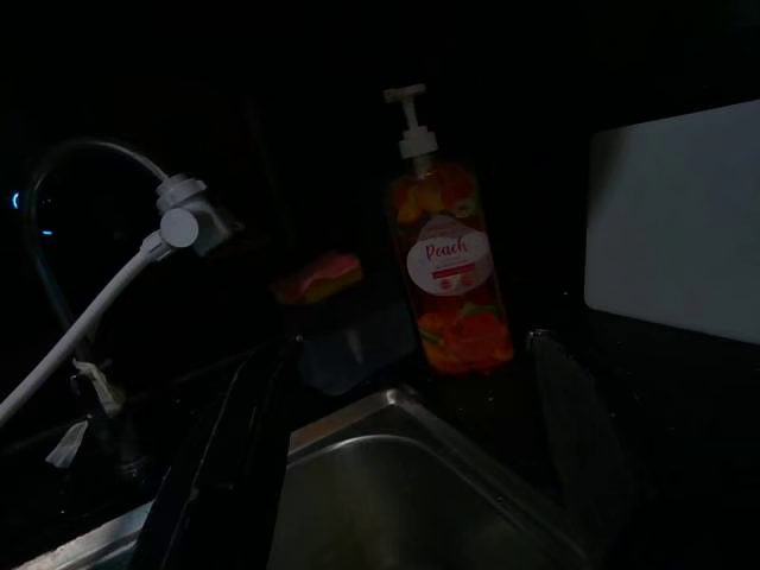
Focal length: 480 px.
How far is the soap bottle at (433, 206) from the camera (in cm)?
45.7
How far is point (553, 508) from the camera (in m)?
0.314
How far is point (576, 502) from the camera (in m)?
0.081
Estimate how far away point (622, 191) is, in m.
0.499
